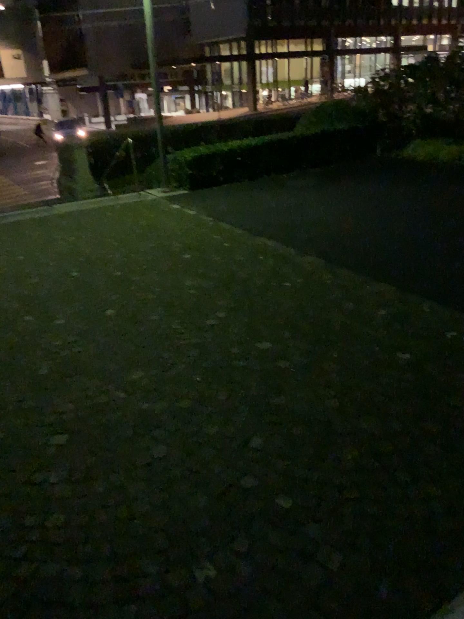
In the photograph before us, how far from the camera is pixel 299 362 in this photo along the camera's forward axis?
3455 millimetres

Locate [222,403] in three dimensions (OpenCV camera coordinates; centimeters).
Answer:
(-5, 61, 310)

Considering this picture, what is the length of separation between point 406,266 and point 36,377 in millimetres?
3418

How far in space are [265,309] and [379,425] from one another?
1.70 m

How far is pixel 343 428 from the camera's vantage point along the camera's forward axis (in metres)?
2.77

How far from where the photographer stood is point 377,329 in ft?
12.5

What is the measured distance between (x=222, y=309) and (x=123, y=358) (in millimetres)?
998

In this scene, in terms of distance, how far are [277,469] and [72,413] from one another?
1312 millimetres

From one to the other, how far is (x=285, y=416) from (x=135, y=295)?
91.1 inches

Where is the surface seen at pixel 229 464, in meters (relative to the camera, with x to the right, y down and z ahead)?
(-0.01, 0.81, 2.58)

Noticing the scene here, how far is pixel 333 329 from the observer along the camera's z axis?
12.7ft

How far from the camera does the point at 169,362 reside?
3.60 m

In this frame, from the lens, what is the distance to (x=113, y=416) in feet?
9.96

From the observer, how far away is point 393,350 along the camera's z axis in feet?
11.5

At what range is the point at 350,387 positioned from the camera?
10.3 ft

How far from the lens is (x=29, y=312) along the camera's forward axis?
4570 mm

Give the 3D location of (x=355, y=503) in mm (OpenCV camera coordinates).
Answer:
(552, 889, 2289)
